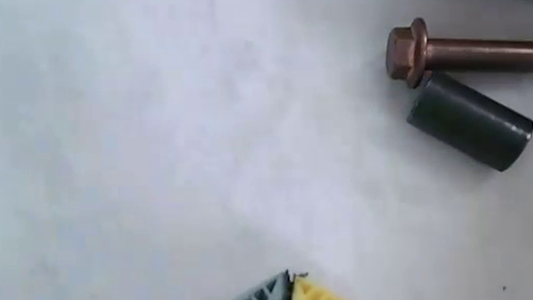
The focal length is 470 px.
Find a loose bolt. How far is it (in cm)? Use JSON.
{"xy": [503, 55], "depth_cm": 14.7}
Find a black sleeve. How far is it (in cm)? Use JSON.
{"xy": [471, 121], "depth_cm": 14.0}
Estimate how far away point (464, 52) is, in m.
0.146
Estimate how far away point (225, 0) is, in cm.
16.5
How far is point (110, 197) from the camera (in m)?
0.156
